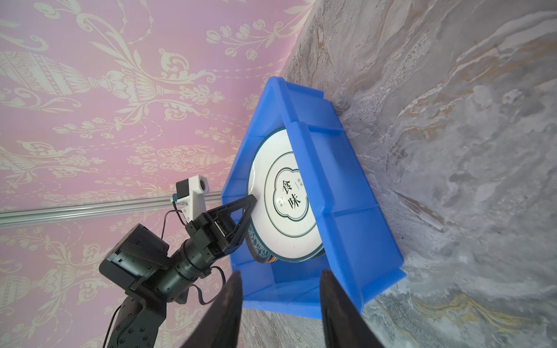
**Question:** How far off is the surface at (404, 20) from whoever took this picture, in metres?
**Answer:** Relative to the camera, the surface at (404, 20) sits at a depth of 0.194 meters.

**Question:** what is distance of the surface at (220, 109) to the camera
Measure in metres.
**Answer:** The range from the camera to the surface at (220, 109) is 0.491 meters.

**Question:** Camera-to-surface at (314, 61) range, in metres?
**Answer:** From the look of it, the surface at (314, 61) is 0.315 meters from the camera.

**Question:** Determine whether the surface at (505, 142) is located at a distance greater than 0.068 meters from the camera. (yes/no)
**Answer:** yes

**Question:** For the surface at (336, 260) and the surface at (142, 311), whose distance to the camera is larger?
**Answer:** Of the surface at (336, 260) and the surface at (142, 311), the one with the larger depth is the surface at (142, 311).

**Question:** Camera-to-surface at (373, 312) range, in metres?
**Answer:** In this image, the depth of the surface at (373, 312) is roughly 0.237 meters.

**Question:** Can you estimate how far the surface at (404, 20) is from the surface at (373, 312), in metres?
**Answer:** The segment joining the surface at (373, 312) and the surface at (404, 20) has a length of 0.304 meters.

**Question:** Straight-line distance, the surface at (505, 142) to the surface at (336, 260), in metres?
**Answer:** The distance of the surface at (505, 142) from the surface at (336, 260) is about 0.146 meters.

